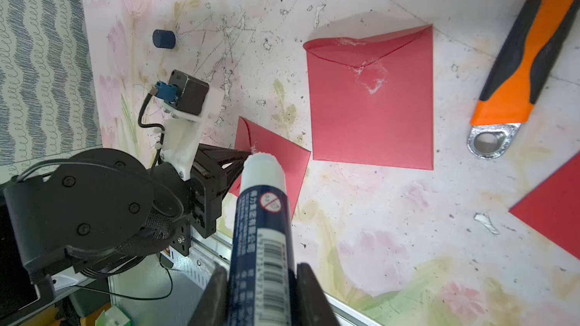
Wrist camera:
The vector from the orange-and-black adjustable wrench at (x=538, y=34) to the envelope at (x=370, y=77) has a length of 4.1 inches.
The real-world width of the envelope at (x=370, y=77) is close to 4.2 inches.
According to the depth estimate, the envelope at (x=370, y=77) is 9.1 inches from the camera.
